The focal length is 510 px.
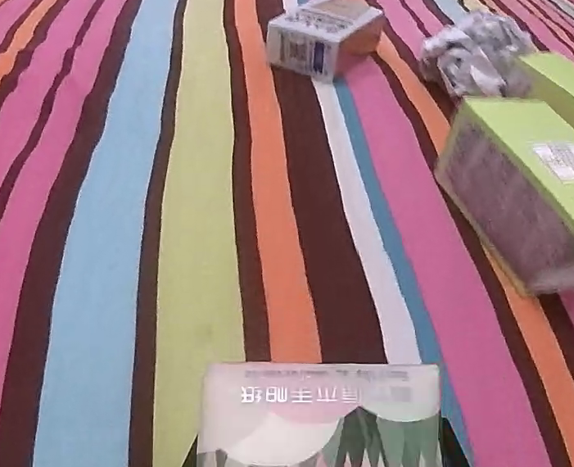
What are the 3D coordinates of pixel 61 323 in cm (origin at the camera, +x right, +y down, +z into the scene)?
(-7.8, 2.8, 16.0)

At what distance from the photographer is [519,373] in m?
0.165

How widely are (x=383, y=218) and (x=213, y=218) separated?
0.072 m

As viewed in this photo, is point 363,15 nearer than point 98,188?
No

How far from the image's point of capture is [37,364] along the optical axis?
14.8cm

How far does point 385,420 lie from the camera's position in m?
0.090

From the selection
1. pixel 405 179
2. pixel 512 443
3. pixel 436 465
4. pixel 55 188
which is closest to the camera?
pixel 436 465

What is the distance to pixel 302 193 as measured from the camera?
22.0cm

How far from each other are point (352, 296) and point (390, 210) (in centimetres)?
5.4

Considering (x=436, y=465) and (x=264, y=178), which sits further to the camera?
(x=264, y=178)

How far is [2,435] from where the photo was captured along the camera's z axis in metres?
0.130

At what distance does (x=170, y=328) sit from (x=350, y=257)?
7.4cm

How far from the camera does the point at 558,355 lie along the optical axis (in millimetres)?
172

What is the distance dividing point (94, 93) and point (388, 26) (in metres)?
0.240

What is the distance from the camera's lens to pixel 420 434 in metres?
0.088

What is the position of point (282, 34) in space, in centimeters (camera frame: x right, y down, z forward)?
(-0.4, -12.1, 29.0)

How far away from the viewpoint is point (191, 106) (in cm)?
26.3

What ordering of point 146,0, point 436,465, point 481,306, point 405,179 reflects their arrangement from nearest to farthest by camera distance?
1. point 436,465
2. point 481,306
3. point 405,179
4. point 146,0

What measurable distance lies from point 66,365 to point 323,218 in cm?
11.6

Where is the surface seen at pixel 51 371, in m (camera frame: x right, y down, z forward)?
(-0.077, 0.042, 0.147)

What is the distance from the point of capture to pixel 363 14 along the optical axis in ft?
1.028

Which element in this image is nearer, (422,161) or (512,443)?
(512,443)

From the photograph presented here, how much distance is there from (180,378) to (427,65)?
0.827ft
